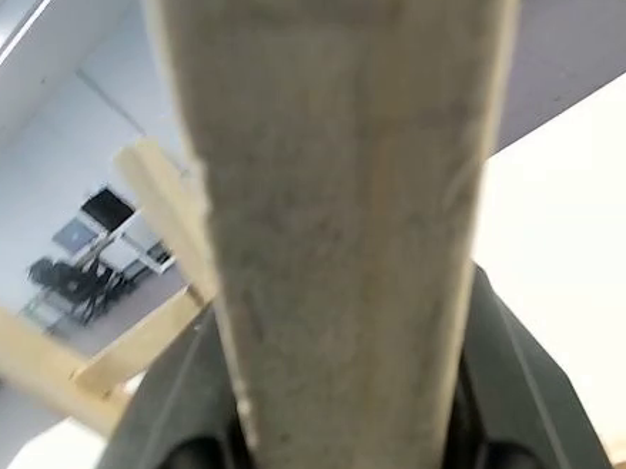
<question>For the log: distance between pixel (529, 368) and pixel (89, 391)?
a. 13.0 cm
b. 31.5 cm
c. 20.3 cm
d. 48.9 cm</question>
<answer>b.</answer>
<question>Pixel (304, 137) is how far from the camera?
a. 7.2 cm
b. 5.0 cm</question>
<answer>b.</answer>
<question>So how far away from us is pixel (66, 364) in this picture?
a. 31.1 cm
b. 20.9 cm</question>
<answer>a.</answer>
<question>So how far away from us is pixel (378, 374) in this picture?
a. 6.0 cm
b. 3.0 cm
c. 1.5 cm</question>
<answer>a.</answer>
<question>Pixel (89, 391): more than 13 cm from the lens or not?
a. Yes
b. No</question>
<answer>a.</answer>
